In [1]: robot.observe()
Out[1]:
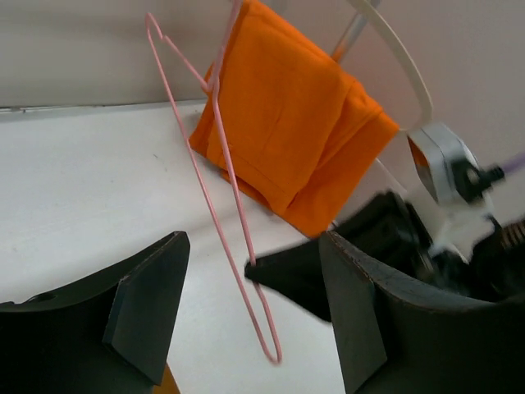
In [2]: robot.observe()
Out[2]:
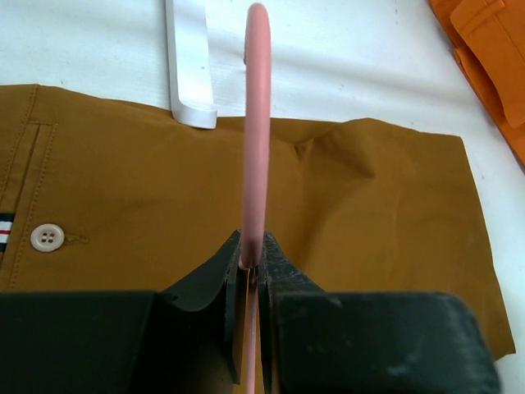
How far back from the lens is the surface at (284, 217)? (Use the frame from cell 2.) roughly 10.0 inches
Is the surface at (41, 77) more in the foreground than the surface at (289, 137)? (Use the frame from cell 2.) yes
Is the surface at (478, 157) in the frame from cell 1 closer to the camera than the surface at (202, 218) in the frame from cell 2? no
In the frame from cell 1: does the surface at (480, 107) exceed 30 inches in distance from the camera no
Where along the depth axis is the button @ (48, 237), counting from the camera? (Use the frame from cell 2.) roughly 7.4 inches
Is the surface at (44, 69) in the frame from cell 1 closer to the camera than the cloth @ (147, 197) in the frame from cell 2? no
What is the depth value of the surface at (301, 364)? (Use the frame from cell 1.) roughly 18.3 inches
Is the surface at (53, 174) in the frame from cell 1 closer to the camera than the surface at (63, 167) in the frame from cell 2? no
